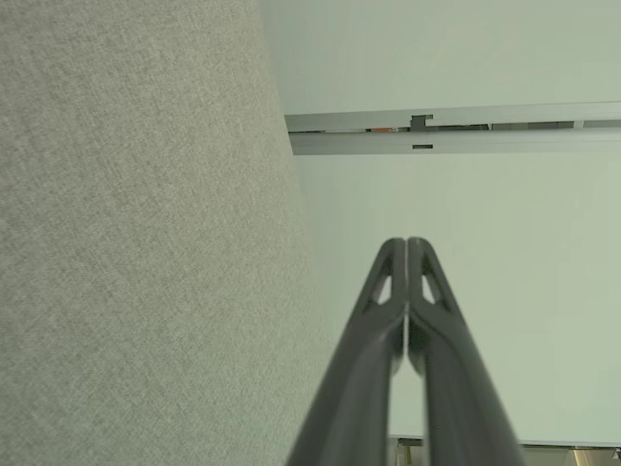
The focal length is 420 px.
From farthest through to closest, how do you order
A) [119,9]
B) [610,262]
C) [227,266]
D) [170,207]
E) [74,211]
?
1. [610,262]
2. [227,266]
3. [170,207]
4. [119,9]
5. [74,211]

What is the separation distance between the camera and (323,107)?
0.684 meters

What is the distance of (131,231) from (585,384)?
115.5 centimetres

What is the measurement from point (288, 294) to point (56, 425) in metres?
0.225

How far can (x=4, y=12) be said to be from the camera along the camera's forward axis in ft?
0.509

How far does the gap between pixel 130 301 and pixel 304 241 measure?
0.803ft

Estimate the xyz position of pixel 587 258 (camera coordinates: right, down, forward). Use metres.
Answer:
(0.558, 0.052, 0.735)

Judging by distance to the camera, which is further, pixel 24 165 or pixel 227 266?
pixel 227 266

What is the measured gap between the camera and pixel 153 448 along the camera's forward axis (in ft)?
0.725

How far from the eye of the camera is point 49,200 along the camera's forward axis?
17.2 cm

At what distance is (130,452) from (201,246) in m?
0.109

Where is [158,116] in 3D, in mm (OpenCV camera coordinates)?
(-75, -59, 226)

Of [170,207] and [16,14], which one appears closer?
[16,14]

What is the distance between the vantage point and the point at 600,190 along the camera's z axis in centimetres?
64.9

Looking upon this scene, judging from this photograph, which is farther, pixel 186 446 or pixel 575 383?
pixel 575 383

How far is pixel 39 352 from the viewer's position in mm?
169

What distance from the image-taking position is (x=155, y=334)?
0.731ft

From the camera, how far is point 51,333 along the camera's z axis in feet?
0.567

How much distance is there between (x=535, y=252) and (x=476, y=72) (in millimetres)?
386

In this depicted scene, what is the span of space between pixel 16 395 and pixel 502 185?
70.7 centimetres

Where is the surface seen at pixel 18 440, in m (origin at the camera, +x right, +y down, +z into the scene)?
(-0.100, 0.072, 0.161)

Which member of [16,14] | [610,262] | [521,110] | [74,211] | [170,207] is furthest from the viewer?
[610,262]

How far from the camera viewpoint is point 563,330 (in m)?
0.858
